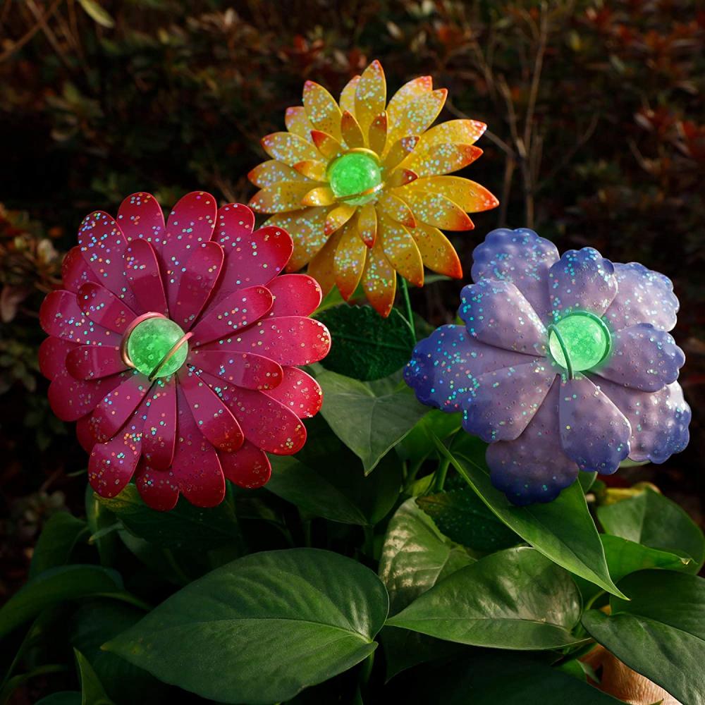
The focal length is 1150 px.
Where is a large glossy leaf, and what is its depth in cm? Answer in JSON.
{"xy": [500, 604], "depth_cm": 47.4}
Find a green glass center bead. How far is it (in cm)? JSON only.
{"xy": [579, 341], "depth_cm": 47.0}
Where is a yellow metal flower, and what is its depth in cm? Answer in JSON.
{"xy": [371, 184], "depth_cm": 50.3}
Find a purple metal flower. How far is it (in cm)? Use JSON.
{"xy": [557, 364], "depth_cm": 46.8}
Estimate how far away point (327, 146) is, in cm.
50.9
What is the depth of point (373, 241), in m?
0.494
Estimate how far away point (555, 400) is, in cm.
46.3
